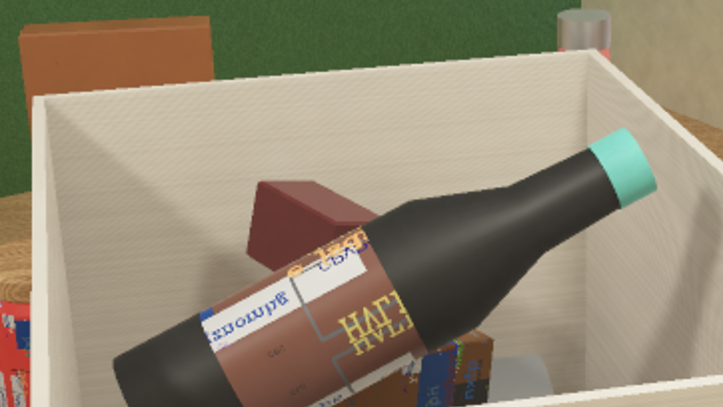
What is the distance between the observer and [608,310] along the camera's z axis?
3.086 ft

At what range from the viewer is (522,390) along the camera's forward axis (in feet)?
2.936

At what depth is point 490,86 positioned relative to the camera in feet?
3.050

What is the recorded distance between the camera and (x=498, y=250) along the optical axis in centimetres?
69.3

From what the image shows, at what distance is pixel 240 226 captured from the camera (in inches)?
36.72

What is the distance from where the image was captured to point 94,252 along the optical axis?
36.37 inches

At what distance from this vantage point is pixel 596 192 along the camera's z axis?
701 millimetres

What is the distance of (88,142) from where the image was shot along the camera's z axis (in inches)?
35.55

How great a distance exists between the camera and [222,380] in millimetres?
684
